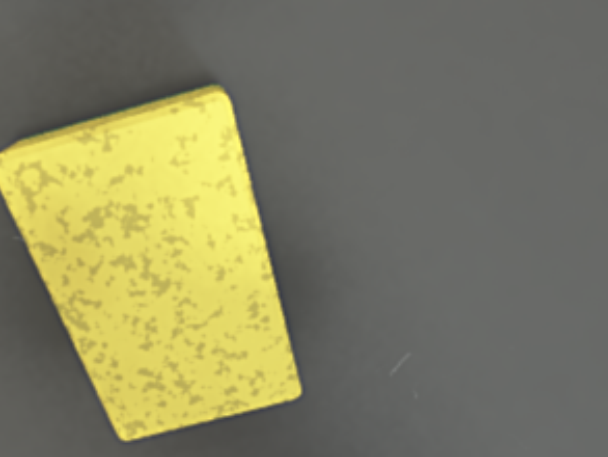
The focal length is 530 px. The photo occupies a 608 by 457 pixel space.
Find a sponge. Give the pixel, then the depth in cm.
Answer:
[156, 260], 15.8 cm

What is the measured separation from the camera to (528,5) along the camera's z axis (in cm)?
19.0

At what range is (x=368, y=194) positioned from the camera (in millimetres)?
199

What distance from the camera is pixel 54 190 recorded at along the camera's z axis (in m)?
0.15

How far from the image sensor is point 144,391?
0.562 feet

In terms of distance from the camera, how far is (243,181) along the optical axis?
0.514ft
